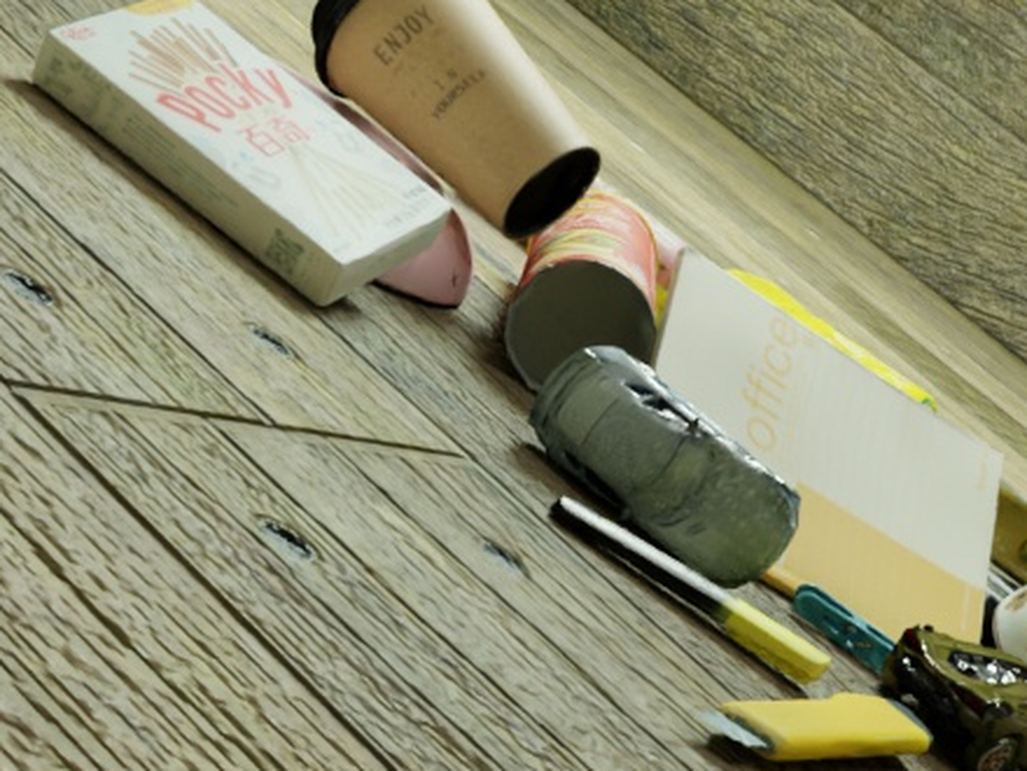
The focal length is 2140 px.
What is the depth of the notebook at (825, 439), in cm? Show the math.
Opposite edges: (653, 362), (988, 584)
Physical span across the view ≈ 18.6 cm
Span in the image = √((988 − 653)² + (584 − 362)²) = 402 px
Depth = focal length × physical span ÷ span in the image = 2140 × 18.6 ÷ 402 = 99.0 cm
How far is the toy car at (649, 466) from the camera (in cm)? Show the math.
Opposite edges: (550, 371), (775, 563)
Physical span across the view ≈ 12.2 cm
Span in the image = √((775 − 550)² + (563 − 371)²) = 296 px
Depth = focal length × physical span ÷ span in the image = 2140 × 12.2 ÷ 296 = 88.2 cm
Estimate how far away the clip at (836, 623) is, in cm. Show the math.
Opposite edges: (792, 594), (887, 661)
Physical span across the view ≈ 5.1 cm
Span in the image = √((887 − 792)² + (661 − 594)²) = 116 px
Depth = focal length × physical span ÷ span in the image = 2140 × 5.1 ÷ 116 = 94.1 cm
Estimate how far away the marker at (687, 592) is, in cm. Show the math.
Opposite edges: (560, 497), (822, 676)
Physical span across the view ≈ 12.3 cm
Span in the image = √((822 − 560)² + (676 − 497)²) = 317 px
Depth = focal length × physical span ÷ span in the image = 2140 × 12.3 ÷ 317 = 83.0 cm
